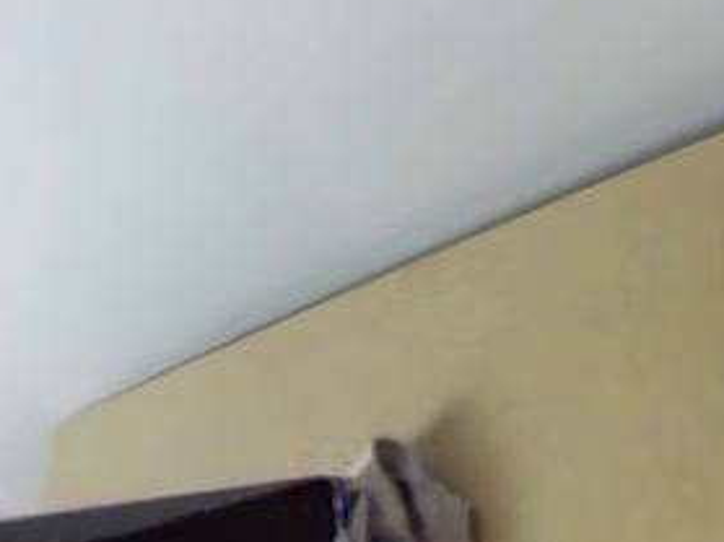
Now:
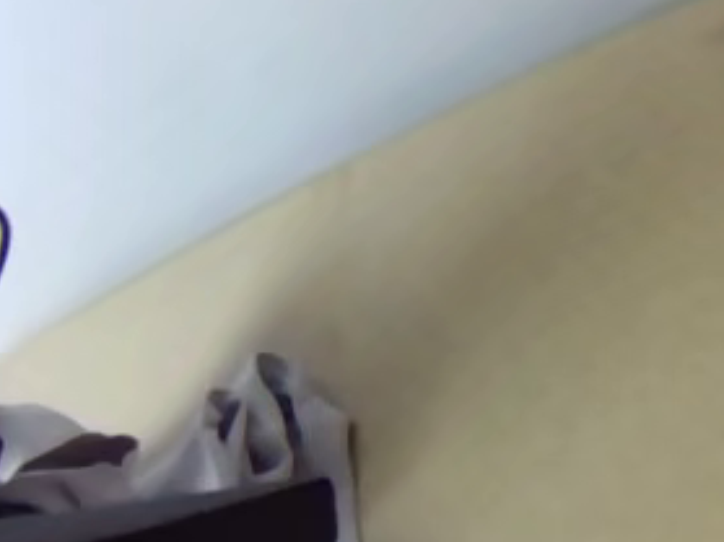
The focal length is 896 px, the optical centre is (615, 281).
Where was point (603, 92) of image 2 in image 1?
[693, 197]
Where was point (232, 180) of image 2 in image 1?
[320, 260]
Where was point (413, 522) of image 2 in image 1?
out of view
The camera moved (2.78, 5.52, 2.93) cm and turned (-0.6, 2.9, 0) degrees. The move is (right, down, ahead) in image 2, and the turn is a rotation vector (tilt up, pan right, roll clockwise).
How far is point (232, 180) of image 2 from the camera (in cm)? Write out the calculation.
Same point in image 1: (320, 260)
Lens distortion: too large to triangulate
Estimated depth: about 65.4 cm
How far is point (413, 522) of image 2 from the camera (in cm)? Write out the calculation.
Same point in image 1: out of view, so can't triangulate
Estimated depth: about 44.7 cm
